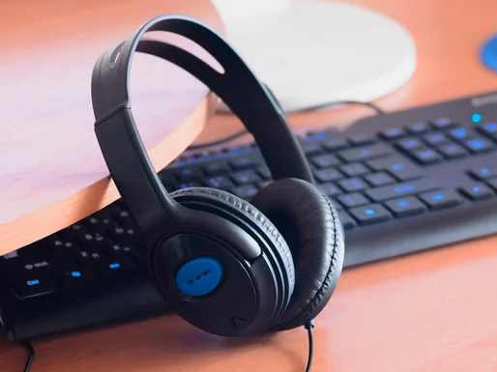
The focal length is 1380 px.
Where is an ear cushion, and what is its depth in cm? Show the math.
Location: (305, 244)
Opposite edges: (295, 179), (316, 314)
Size in the image = sqrt((316 - 295)**2 + (314 - 179)**2) = 137 px
Actual size ~ 7.9 cm
Distance = focal length * actual size / size in the image = 1380 * 7.9 / 137 = 79.6 cm
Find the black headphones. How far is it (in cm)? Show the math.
Location: (214, 224)
Opposite edges: (132, 36), (289, 329)
Size in the image = sqrt((289 - 132)**2 + (329 - 36)**2) = 332 px
Actual size ~ 18.4 cm
Distance = focal length * actual size / size in the image = 1380 * 18.4 / 332 = 76.5 cm
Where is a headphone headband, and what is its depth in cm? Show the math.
Location: (222, 84)
Opposite edges: (93, 109), (282, 113)
Size in the image = sqrt((282 - 93)**2 + (113 - 109)**2) = 189 px
Actual size ~ 11.2 cm
Distance = focal length * actual size / size in the image = 1380 * 11.2 / 189 = 81.8 cm
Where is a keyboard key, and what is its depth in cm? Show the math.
Location: (395, 190)
Opposite edges: (366, 195), (431, 187)
Size in the image = sqrt((431 - 366)**2 + (195 - 187)**2) = 65 px
Actual size ~ 4.3 cm
Distance = focal length * actual size / size in the image = 1380 * 4.3 / 65 = 91.3 cm
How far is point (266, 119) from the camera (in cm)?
85.7
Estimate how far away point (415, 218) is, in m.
0.88
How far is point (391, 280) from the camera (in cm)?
85.3
